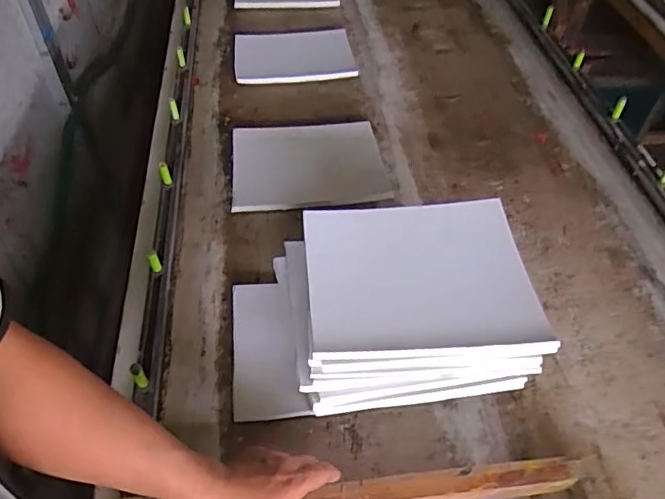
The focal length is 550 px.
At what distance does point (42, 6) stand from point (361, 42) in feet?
2.240

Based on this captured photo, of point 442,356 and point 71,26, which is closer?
point 442,356

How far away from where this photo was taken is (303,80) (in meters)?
1.104

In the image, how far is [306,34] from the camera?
1.195m

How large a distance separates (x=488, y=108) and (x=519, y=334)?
24.37 inches

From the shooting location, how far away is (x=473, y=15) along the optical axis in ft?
4.206

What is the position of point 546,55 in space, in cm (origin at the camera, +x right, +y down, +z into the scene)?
(46.8, -42.3, 119.2)

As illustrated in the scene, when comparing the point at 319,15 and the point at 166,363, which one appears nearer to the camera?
the point at 166,363

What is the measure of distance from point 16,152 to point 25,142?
38 mm

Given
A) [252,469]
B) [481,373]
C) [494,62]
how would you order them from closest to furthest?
[252,469], [481,373], [494,62]

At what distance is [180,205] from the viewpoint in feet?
2.964

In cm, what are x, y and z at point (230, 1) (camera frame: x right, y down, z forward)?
(-24.0, -58.5, 128.9)

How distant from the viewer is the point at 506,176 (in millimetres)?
968

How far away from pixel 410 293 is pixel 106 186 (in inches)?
37.27

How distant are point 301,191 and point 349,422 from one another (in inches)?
15.83

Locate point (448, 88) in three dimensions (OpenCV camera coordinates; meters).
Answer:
(0.236, -0.329, 1.113)

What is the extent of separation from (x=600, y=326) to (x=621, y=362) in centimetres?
5.8

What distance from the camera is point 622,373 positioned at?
0.730m

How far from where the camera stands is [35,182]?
3.640 ft

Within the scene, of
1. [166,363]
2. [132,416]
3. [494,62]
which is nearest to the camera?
[132,416]

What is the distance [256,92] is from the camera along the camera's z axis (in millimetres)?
1094

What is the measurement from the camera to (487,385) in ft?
2.250

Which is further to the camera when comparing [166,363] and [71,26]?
[71,26]
